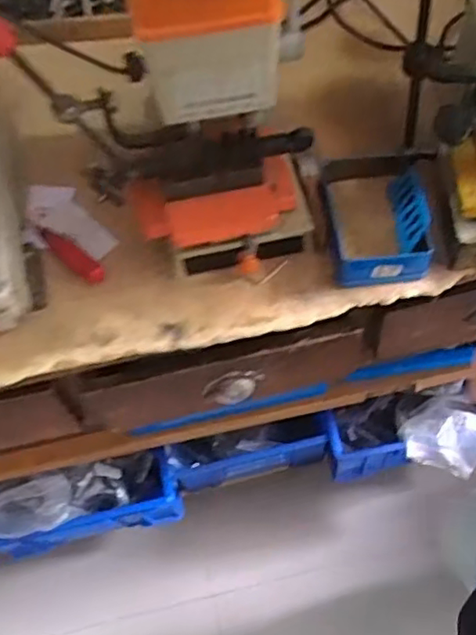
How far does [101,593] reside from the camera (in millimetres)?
1213

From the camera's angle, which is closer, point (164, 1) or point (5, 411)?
point (164, 1)

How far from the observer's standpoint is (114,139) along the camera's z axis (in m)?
0.680

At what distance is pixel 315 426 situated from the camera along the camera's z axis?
112.0 cm

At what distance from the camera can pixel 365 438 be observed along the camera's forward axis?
1.160 metres

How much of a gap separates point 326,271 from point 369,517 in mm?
739

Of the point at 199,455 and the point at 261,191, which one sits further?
the point at 199,455

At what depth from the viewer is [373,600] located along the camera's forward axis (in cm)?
115.9

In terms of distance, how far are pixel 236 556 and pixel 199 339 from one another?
28.45 inches

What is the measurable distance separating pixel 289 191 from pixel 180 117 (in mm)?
139

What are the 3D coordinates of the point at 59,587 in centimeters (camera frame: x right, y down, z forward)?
(-36.2, 56.1, 124.0)

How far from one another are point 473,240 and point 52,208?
47.6cm

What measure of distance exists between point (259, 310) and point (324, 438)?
0.508 m

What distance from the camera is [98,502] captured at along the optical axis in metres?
1.105

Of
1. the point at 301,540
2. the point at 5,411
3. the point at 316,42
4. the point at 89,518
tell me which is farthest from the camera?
the point at 301,540

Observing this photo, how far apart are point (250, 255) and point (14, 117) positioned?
325mm

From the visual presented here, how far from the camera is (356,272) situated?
2.269ft

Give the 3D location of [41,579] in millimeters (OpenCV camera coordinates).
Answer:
(-400, 548, 1252)

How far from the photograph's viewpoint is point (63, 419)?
787mm

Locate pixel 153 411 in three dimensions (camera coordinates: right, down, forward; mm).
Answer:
(-103, 127, 794)

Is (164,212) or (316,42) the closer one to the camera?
(164,212)

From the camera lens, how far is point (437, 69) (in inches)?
26.91

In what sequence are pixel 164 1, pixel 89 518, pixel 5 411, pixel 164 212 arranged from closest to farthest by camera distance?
pixel 164 1
pixel 164 212
pixel 5 411
pixel 89 518
